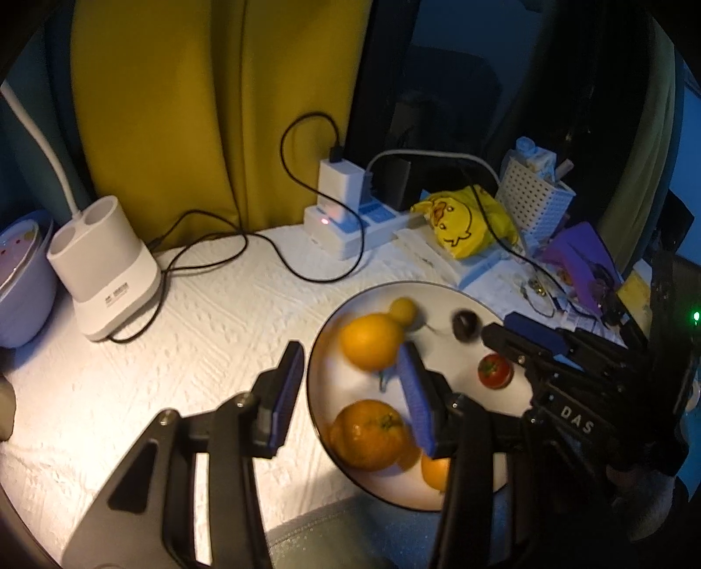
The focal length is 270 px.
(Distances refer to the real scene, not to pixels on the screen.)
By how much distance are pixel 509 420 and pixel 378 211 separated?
268 millimetres

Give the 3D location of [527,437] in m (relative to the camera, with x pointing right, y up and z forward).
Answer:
(0.054, -0.047, 0.058)

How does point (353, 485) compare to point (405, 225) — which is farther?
point (405, 225)

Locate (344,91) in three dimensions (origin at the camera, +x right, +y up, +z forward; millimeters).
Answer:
(-4, 171, 195)

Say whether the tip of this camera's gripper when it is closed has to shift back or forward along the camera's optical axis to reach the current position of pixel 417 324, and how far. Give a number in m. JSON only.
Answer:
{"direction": "forward", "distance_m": 0.086}

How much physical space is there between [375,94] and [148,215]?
29.6cm

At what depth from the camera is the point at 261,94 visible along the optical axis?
179 millimetres

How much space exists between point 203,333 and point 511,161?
1.490ft

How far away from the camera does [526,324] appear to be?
17.0 centimetres

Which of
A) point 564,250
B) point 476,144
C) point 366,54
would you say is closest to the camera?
point 366,54

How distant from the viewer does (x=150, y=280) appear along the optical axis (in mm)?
188

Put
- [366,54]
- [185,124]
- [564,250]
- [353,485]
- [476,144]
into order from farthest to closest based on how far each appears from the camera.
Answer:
1. [476,144]
2. [564,250]
3. [366,54]
4. [185,124]
5. [353,485]

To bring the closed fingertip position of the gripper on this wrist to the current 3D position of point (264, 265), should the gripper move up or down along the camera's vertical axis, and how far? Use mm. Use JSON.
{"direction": "up", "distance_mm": 52}

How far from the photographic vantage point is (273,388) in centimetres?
8.5

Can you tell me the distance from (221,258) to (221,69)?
182mm

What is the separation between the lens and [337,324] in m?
0.187

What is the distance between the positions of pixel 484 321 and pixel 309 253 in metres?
0.184

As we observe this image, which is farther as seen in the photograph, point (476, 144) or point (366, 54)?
point (476, 144)

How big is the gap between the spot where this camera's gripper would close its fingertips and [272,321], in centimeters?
10.1

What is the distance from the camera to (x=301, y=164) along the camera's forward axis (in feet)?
0.811

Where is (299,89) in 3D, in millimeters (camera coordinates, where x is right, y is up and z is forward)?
(-42, 167, 185)

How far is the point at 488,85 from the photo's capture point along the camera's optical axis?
14.24 inches

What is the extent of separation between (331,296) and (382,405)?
0.401 feet

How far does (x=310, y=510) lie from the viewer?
115 mm

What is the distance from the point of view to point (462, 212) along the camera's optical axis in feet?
0.850

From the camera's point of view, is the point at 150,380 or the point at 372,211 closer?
the point at 150,380

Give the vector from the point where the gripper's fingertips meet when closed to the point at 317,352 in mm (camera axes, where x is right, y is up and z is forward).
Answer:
(-19, -10, 37)
